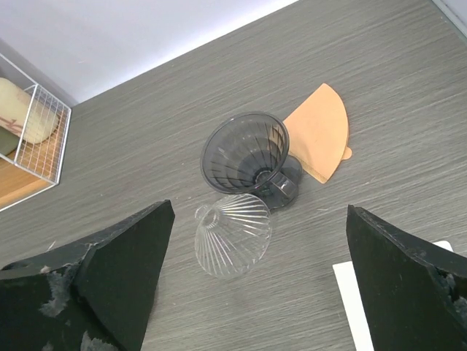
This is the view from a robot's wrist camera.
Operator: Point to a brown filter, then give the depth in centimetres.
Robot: [321, 131], 41.9 cm
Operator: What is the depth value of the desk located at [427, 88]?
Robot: 39.9 cm.
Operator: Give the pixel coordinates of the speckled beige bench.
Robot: Not in the image.
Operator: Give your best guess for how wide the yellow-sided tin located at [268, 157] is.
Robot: Can't see any yellow-sided tin.
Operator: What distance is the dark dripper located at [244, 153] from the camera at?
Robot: 40.1 cm.
